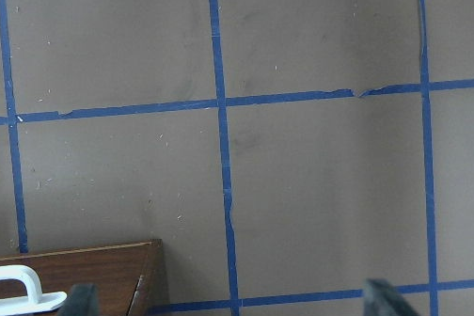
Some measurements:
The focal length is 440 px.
the white handle at 37,302 target offset from the fingertips:
15 centimeters left, then 11 centimeters down, then 21 centimeters forward
